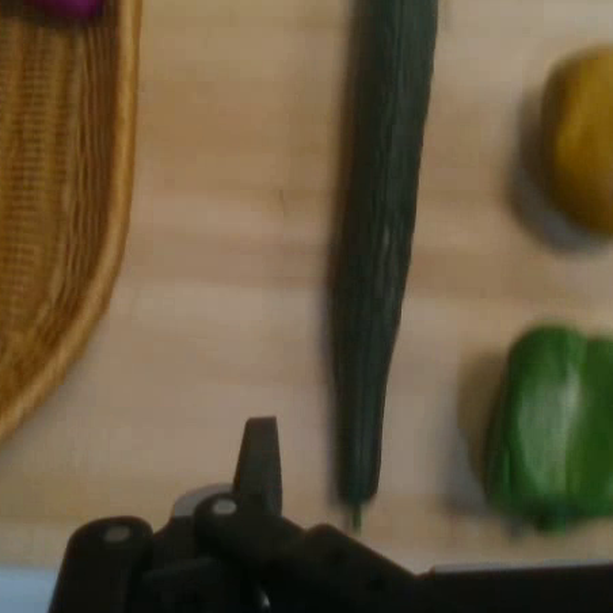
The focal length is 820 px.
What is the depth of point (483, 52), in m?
0.445
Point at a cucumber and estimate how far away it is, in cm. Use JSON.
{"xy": [383, 231], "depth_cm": 39.5}
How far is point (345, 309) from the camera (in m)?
0.400
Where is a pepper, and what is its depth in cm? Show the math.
Location: (568, 427)
Endpoints: (560, 531), (572, 328)
Span in the image = √((572 − 560)² + (531 − 328)²) = 203 px
Real span ≈ 9.3 cm
Depth = focal length × real span ÷ span in the image = 820 × 9.3 ÷ 203 = 37.6 cm
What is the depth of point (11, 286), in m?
0.413
